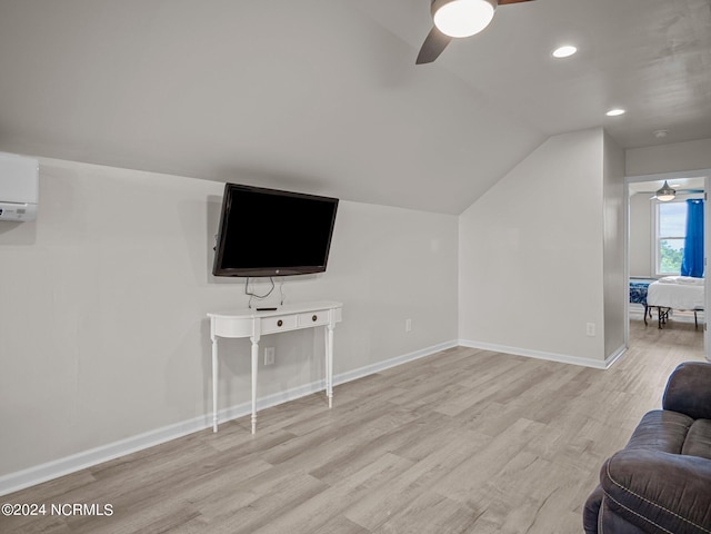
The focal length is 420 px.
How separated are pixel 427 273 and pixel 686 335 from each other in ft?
13.8

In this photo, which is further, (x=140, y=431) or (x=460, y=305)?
(x=460, y=305)

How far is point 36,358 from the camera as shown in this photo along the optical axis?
7.10 ft

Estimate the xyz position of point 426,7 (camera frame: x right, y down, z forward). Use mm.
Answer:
(373, -1373, 2223)

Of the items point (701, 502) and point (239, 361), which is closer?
point (701, 502)

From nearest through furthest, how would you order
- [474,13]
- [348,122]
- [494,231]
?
[474,13] → [348,122] → [494,231]

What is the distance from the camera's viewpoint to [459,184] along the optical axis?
464cm

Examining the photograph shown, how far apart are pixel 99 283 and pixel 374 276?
8.00 ft

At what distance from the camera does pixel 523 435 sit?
277 cm

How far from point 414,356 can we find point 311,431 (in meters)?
2.08

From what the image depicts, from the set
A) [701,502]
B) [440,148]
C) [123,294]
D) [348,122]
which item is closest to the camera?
[701,502]

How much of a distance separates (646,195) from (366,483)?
9829mm

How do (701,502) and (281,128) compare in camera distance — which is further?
(281,128)

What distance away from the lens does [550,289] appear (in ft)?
15.3

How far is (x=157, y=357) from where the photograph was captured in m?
2.62

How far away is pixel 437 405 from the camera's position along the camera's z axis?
3.30 m

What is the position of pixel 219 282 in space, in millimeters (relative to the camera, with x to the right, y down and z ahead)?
(-952, 105, 2938)

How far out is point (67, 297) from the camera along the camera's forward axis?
7.42 feet

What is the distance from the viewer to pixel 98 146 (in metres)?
2.26

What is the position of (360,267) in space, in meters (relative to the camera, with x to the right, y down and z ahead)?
(0.05, 0.01, 4.02)

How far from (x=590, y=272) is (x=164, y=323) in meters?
4.06

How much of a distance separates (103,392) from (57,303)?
569mm

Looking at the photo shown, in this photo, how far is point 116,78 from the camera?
1984 millimetres
